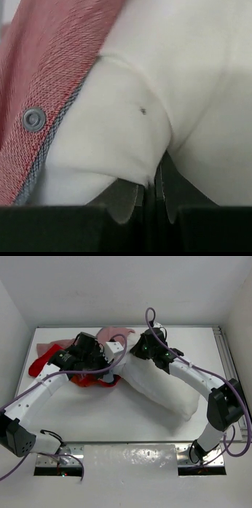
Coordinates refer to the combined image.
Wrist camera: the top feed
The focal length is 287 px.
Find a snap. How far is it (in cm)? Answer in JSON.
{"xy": [33, 118], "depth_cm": 11.7}
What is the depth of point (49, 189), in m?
0.12
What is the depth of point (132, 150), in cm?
11.2
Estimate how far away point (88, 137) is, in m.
0.11
